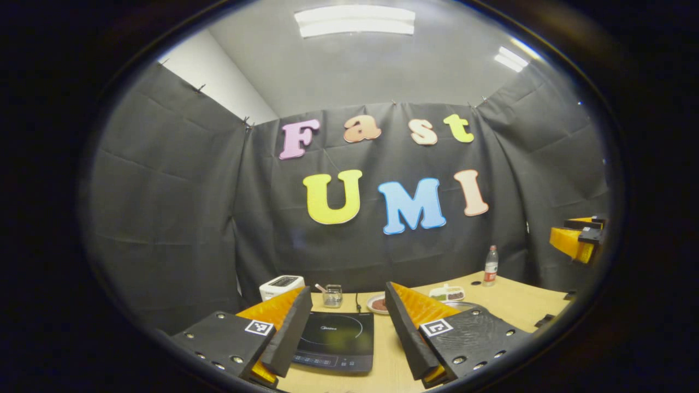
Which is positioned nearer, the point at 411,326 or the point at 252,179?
the point at 411,326

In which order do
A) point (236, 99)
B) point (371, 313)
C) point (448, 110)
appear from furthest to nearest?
point (236, 99)
point (448, 110)
point (371, 313)

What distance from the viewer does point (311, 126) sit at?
4.002ft

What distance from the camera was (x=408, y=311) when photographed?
92 millimetres

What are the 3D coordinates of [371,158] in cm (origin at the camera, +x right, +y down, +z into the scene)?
(14.8, -30.1, 108.0)

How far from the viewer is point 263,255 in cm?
96.4

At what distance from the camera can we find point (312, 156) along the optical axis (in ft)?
3.72

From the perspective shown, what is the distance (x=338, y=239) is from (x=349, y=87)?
2.64 meters

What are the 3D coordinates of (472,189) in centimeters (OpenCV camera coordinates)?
(80.9, -7.7, 93.6)

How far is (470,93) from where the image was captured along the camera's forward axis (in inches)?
74.81

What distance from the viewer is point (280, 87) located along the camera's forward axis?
2163 millimetres

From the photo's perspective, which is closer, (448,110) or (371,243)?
(371,243)

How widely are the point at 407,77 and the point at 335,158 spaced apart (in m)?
2.25

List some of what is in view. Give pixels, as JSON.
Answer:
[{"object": "cooktop", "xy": [335, 337]}]

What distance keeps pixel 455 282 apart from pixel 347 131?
1.32m

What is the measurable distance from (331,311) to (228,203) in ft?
3.21

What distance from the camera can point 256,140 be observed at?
4.074 feet

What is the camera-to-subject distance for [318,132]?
1.21 m
